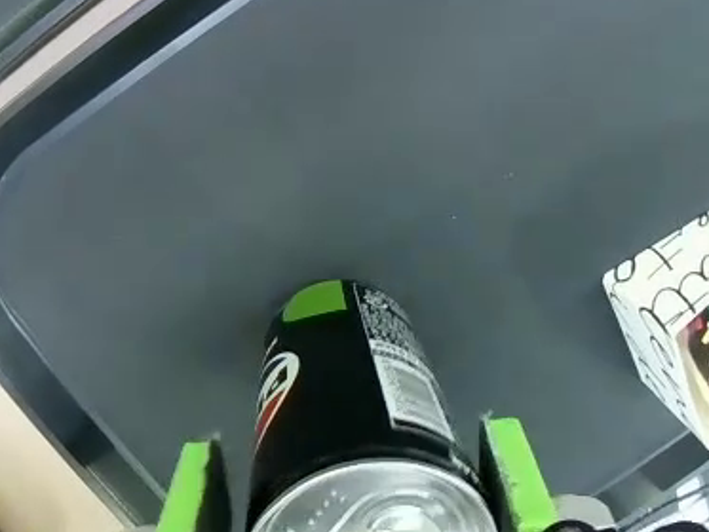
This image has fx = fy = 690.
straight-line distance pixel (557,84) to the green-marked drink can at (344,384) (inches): 5.1
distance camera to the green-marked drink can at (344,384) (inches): 6.0
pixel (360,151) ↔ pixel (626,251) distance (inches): 4.1
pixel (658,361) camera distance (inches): 8.8
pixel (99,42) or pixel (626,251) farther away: pixel (626,251)
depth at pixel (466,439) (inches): 10.1
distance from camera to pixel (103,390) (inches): 9.3
